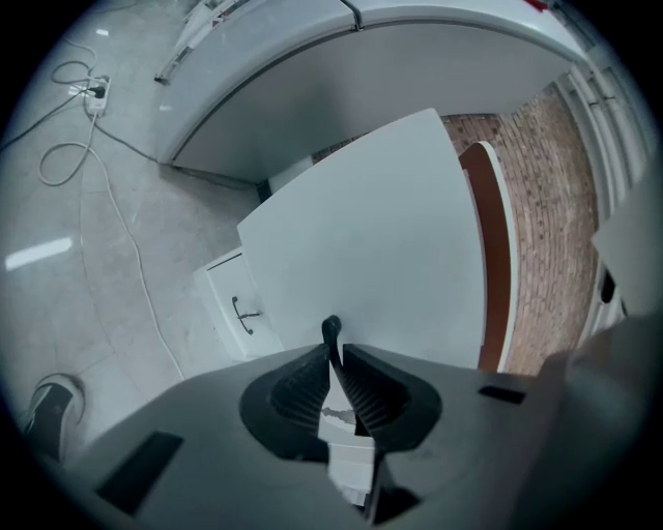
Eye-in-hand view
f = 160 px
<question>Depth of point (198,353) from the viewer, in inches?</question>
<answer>Maybe 13.9 inches.</answer>
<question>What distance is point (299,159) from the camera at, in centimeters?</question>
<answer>Around 67.9 centimeters.</answer>
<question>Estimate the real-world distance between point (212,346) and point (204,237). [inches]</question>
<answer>They're about 15.0 inches apart.</answer>
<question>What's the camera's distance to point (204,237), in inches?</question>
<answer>Looks like 18.4 inches.</answer>
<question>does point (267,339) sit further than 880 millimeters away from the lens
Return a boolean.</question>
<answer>False</answer>
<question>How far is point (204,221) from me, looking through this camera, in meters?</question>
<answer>Somewhere near 0.475 meters.</answer>
